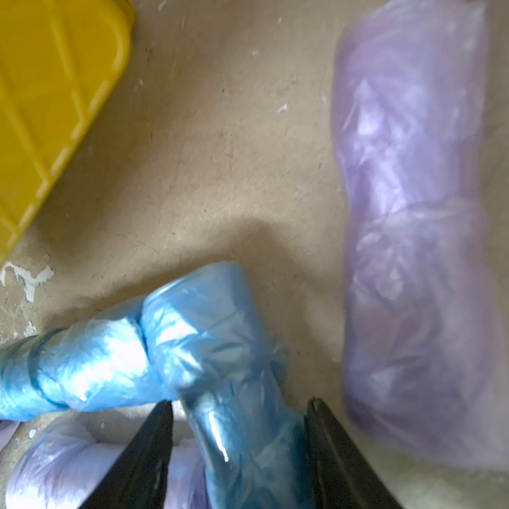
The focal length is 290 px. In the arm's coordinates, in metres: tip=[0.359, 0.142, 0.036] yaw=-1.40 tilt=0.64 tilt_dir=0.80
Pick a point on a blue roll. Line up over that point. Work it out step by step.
Blue roll: pixel (229, 353)
Going straight down, the gripper lands at: (239, 416)
Error right in the image ≈ 0.000 m
Error up in the image ≈ 0.021 m
Image right, in the arm's axes = (cos(yaw), sin(yaw)) = (cos(-1.40), sin(-1.40)) = (0.170, -0.985)
Image up, in the arm's axes = (-sin(yaw), cos(yaw)) = (0.985, 0.170)
Move = error right · image right + error up · image up = 0.000 · (0.170, -0.985) + 0.021 · (0.985, 0.170) = (0.021, 0.004) m
Goal = tip + move = (0.359, 0.142) + (0.021, 0.004) = (0.380, 0.146) m
Length of the move = √(0.021² + 0.004²) = 0.021 m
Lined up already (within 0.02 m)? 0.021 ≥ 0.02, so no
